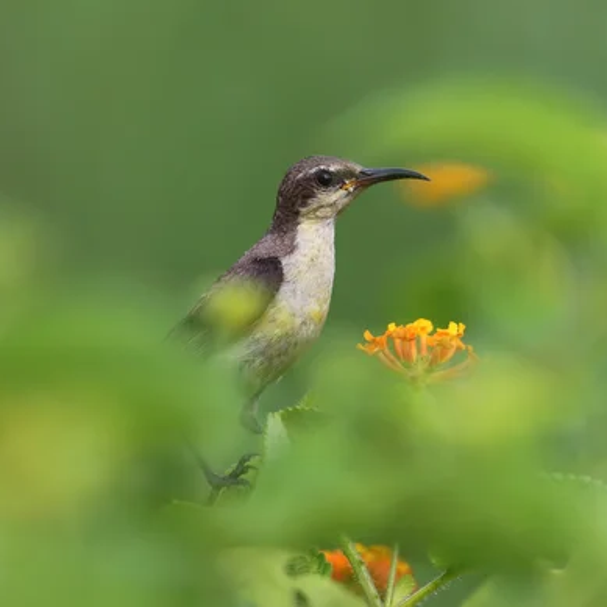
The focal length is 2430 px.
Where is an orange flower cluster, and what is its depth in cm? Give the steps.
Pixel: (420, 350)
Edges: (358, 345), (475, 356)
Size in pixels = sqrt((475 - 358)^2 + (356 - 345)^2) = 118 px
Physical size: about 2.8 cm
Depth = focal length * physical size / size in pixels = 2430 * 2.8 / 118 = 57.7 cm
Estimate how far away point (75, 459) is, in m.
0.43
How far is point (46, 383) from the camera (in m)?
0.43
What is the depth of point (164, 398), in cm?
43.0
